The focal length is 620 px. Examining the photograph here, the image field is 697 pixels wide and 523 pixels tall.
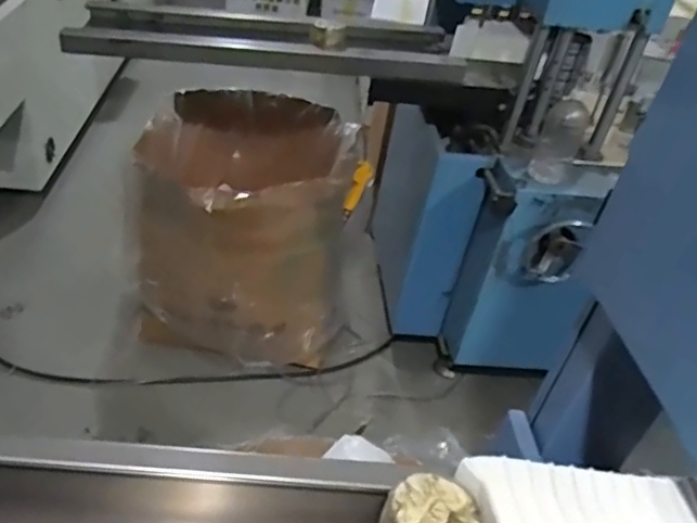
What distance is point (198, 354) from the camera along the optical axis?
1878 mm

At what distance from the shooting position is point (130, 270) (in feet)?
6.441

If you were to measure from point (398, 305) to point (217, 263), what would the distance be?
0.689 meters

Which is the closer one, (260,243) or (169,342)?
(260,243)

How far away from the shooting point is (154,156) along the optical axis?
5.684ft

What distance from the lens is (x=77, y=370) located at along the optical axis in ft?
6.336

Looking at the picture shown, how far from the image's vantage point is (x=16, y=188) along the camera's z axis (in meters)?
2.567

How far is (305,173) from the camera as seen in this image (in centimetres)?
216.3

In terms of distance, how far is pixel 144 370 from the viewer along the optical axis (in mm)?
1930

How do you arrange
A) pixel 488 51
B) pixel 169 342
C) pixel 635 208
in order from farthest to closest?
pixel 169 342 > pixel 488 51 > pixel 635 208

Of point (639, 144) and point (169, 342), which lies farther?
point (169, 342)

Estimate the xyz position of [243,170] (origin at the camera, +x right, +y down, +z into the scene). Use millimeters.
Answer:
(-370, -317, 2162)

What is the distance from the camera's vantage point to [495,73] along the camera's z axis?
168.6cm

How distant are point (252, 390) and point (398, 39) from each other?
1111mm

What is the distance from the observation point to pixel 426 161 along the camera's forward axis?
1.973m

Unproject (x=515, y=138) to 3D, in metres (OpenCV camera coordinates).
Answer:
(0.436, -0.325, 1.724)

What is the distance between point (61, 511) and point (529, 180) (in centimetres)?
132.8

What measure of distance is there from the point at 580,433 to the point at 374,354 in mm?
1361

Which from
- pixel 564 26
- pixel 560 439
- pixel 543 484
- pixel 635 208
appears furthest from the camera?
pixel 564 26

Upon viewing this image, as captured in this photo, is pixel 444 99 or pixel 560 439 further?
pixel 444 99

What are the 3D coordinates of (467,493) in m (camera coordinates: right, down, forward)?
(0.111, 0.220, 0.603)

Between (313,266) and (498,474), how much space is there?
3.730ft

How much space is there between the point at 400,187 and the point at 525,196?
687 millimetres
